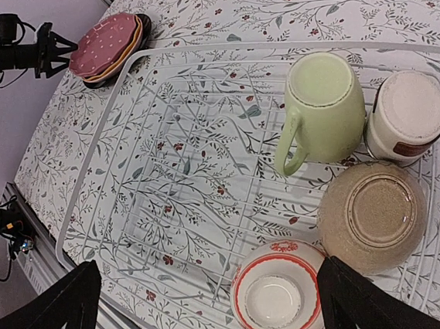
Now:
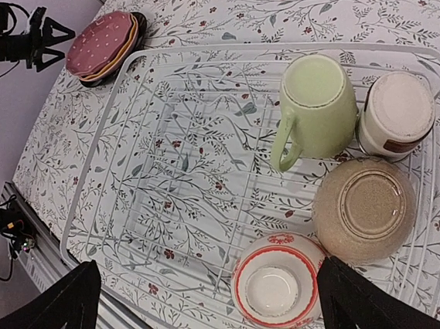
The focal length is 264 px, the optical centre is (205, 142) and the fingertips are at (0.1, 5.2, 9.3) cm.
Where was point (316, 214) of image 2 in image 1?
[322, 221]
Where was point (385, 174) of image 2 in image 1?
[395, 179]
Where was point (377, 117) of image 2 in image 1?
[387, 118]
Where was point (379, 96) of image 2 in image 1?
[388, 96]
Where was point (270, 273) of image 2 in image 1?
[271, 282]
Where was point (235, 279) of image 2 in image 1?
[235, 287]
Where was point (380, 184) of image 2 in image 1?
[389, 189]
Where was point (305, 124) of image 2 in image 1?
[311, 125]
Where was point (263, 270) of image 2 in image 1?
[265, 279]
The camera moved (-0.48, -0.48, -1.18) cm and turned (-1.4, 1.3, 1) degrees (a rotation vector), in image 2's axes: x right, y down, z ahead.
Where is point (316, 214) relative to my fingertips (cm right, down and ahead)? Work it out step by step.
In image 1: (322, 221)
Lens distortion: too large to triangulate
Depth by eye ~ 23.1 cm
Right of the camera ~ 10.7 cm
Down from the camera ~ 6.9 cm
From the fingertips = (right, down, depth) - fingertips = (10.7, 6.9, 23.1) - (0.1, 5.2, 9.3) = (10.6, 1.7, 13.8) cm
Between the fingers? no
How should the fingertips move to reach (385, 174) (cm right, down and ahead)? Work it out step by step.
In image 1: (395, 179)
Lens distortion: too large to triangulate
Depth by eye ~ 18.7 cm
Right of the camera ~ 15.3 cm
Down from the camera ~ 2.7 cm
From the fingertips = (right, down, depth) - fingertips = (15.3, 2.7, 18.7) - (0.1, 5.2, 9.3) = (15.2, -2.5, 9.4) cm
Between the fingers? no
